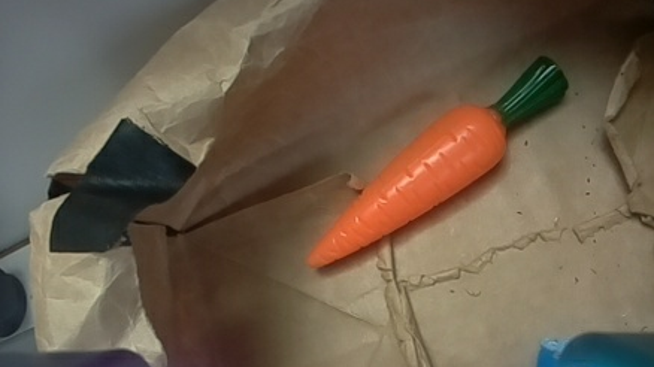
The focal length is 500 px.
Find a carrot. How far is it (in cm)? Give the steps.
Pixel: (466, 143)
Opposite edges: (309, 255), (562, 74)
Apparent span = sqrt((562 - 309)**2 + (255 - 74)**2) = 311 px
Physical span ~ 12.7 cm
Depth = focal length * physical span / apparent span = 500 * 12.7 / 311 = 20.4 cm
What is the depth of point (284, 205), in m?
0.227
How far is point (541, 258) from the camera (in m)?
0.202
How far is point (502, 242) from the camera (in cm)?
20.7
